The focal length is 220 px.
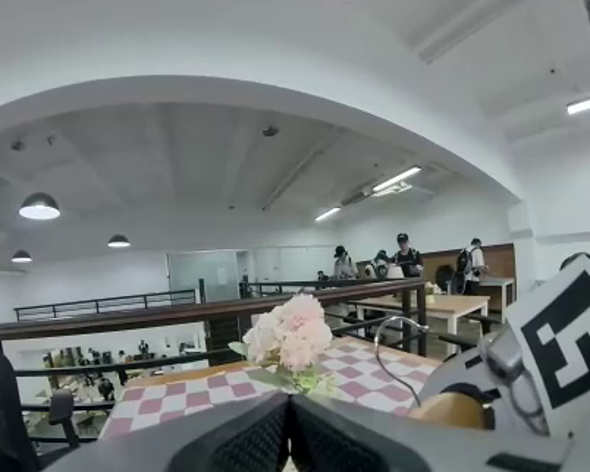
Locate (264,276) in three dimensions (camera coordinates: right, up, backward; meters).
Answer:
(-0.789, -1.046, -5.702)

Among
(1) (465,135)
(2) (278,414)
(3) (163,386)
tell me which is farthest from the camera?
(1) (465,135)

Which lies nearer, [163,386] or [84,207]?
[163,386]

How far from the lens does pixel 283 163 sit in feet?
14.910

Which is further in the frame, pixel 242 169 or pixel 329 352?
pixel 242 169

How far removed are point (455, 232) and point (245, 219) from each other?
16.466ft

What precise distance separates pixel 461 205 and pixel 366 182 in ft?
7.294

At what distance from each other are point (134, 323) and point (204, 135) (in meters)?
3.444

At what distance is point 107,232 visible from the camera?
447.4cm

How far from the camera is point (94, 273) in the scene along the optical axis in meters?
4.208

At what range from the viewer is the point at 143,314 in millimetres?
750

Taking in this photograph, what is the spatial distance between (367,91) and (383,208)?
14.609ft

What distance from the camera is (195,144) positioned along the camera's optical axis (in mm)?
3591

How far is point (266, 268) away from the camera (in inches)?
226.53

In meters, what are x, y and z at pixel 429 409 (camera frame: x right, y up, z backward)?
(0.102, -0.121, -0.116)

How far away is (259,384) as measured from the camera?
56.8cm

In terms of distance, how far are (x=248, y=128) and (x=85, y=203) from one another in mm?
4266

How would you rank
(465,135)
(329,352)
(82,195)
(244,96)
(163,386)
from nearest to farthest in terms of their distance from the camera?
(163,386), (329,352), (244,96), (465,135), (82,195)

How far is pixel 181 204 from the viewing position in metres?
5.303

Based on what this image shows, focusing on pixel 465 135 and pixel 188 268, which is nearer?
pixel 465 135

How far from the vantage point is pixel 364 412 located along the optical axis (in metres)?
0.070

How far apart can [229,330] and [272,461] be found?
16.324 ft

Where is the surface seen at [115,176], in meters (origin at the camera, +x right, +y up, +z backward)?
(-3.534, 1.371, -3.742)
